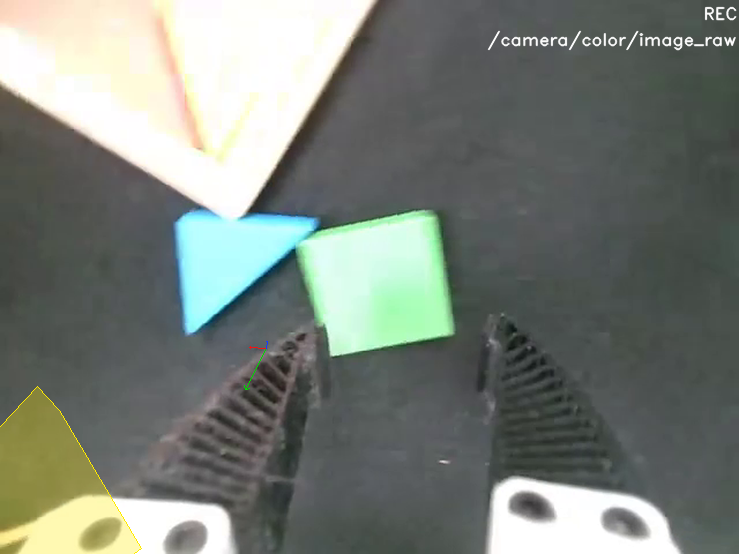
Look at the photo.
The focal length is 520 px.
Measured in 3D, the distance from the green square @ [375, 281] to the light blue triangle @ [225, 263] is 0.040 m.
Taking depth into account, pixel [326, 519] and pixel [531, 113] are 0.144 m apart.
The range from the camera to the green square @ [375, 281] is 0.141 m.
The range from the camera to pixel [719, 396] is 0.169 m.
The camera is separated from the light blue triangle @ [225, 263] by 0.137 m.
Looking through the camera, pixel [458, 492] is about 0.178 m away.
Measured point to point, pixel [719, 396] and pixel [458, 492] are 0.090 m apart.
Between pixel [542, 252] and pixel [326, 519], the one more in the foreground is pixel [542, 252].
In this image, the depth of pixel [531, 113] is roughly 0.135 m.
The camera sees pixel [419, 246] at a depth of 0.137 m.
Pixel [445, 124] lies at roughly 0.135 m from the camera.
